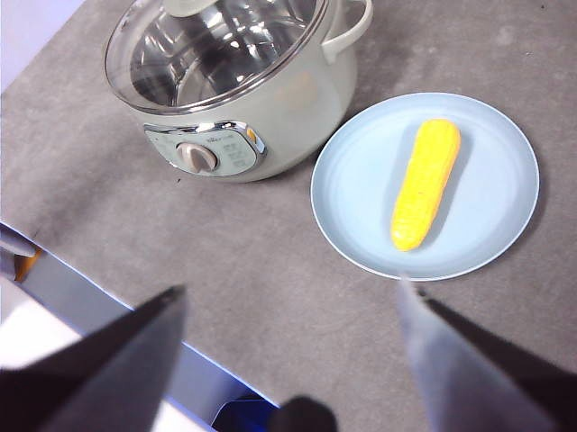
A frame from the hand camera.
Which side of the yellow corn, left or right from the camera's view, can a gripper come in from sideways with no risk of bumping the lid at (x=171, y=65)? right
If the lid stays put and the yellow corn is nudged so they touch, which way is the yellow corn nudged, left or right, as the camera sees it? left
